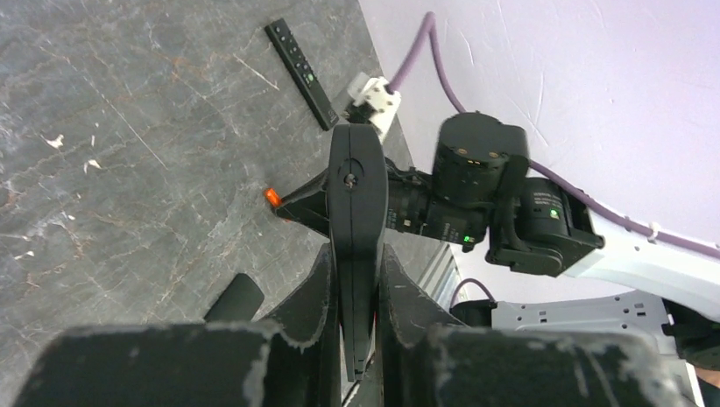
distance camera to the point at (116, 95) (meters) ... 0.294
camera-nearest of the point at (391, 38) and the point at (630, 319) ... point at (630, 319)
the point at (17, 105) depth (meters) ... 0.241
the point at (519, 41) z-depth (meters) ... 0.668
